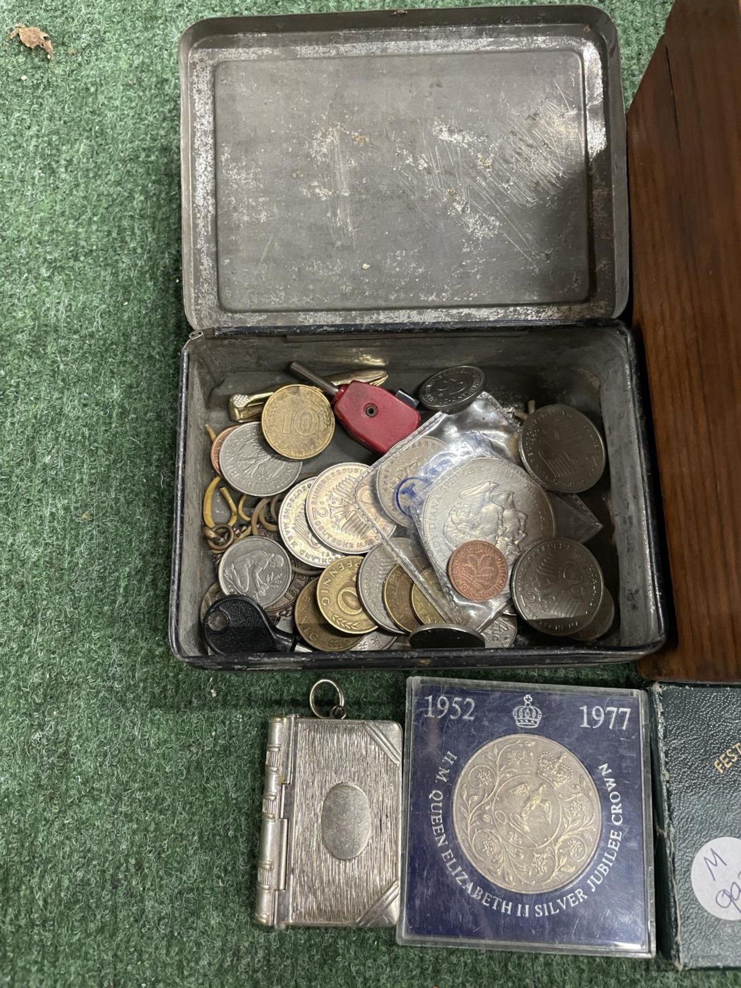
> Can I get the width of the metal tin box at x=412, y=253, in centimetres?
11.4 centimetres
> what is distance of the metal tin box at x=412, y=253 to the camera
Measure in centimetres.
23.5 centimetres
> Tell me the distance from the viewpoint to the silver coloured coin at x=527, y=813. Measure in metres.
0.227 metres
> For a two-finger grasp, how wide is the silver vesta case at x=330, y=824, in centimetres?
3.3 centimetres
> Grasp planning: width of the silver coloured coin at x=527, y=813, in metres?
0.039 metres
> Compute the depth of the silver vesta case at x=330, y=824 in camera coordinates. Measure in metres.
0.226 metres
